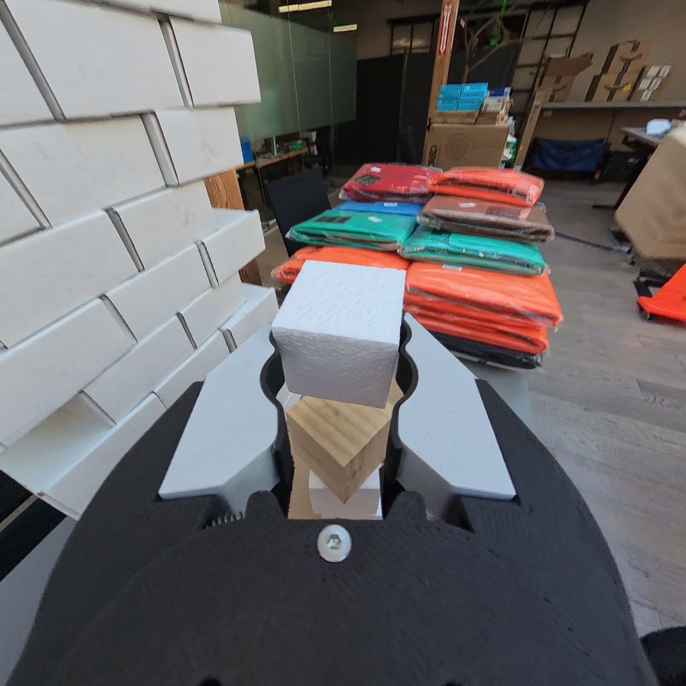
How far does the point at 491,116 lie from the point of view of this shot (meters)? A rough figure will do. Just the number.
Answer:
2.2
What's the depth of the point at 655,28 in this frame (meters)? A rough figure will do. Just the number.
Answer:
4.2
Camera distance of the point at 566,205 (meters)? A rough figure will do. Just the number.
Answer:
4.0
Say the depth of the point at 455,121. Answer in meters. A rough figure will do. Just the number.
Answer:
2.4
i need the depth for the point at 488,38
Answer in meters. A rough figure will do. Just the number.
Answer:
4.0
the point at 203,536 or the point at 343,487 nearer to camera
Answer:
point at 203,536
